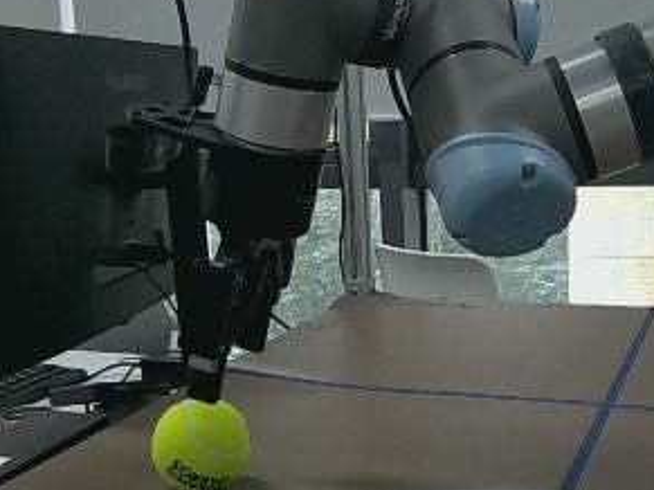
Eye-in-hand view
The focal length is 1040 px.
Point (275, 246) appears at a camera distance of 0.645 m.
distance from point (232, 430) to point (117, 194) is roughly 0.492 m
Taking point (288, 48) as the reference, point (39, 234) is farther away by 0.440 m.
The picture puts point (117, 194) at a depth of 1.168 m.
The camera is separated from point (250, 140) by 0.602 m.
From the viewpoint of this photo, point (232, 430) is 0.744 m away.
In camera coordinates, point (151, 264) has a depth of 1.227 m.
